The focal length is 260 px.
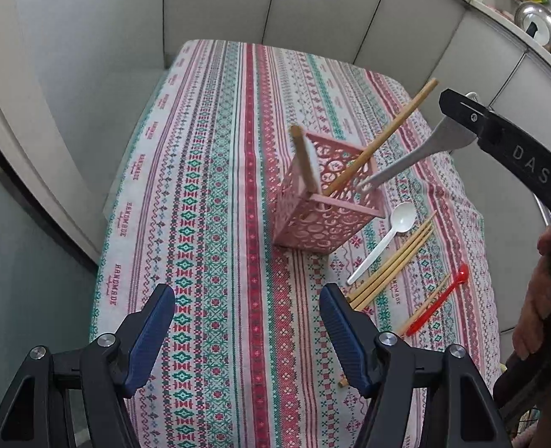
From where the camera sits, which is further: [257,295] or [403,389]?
[257,295]

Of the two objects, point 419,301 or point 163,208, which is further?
point 419,301

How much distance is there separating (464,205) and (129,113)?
2.947 feet

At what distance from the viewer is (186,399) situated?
180 mm

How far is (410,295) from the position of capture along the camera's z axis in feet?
0.958

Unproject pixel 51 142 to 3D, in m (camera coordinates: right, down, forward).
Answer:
(-0.221, -0.083, 0.175)

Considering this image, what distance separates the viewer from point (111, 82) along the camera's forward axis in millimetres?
474

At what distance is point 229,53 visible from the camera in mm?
461

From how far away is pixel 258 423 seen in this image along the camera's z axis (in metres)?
0.185

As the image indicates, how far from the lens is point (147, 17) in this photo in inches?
21.70

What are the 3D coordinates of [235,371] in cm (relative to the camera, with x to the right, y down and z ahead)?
(-3.4, 13.4, 20.5)

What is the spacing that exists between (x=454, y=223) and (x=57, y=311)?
621 mm

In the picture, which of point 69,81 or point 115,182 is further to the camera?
point 115,182

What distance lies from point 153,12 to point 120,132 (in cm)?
46.6

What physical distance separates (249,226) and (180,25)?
0.956 metres

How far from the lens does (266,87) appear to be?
424 mm

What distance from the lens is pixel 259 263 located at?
0.862 ft
